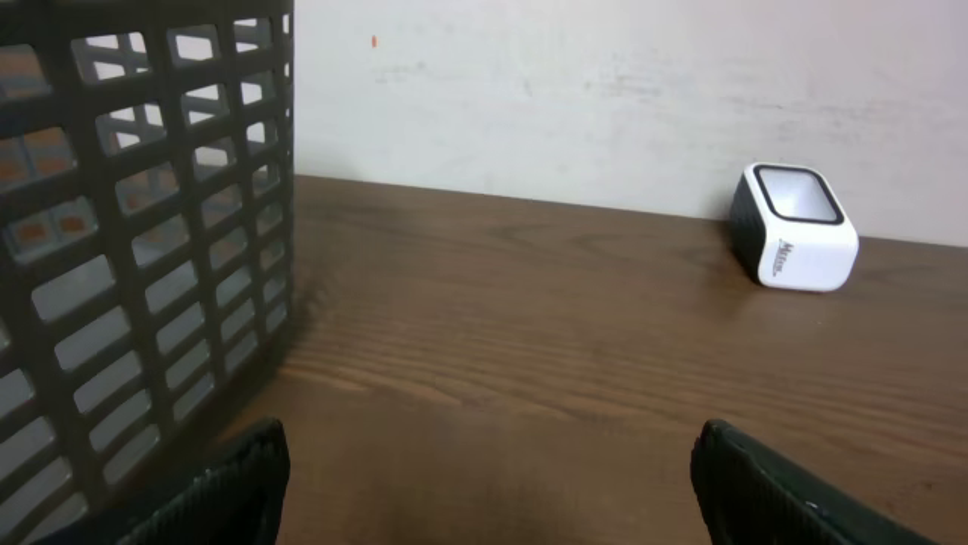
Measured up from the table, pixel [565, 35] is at 18 centimetres.
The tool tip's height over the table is 16 centimetres.
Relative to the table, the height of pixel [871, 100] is 15 centimetres.
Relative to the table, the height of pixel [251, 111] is 18 centimetres.
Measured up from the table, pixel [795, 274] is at 2 centimetres.
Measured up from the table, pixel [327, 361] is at 0 centimetres.
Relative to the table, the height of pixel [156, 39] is 21 centimetres.
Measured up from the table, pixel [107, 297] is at 13 centimetres.
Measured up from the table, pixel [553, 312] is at 0 centimetres.
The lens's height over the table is 24 centimetres.
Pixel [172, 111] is 19 centimetres above the table.
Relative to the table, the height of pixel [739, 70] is 17 centimetres.
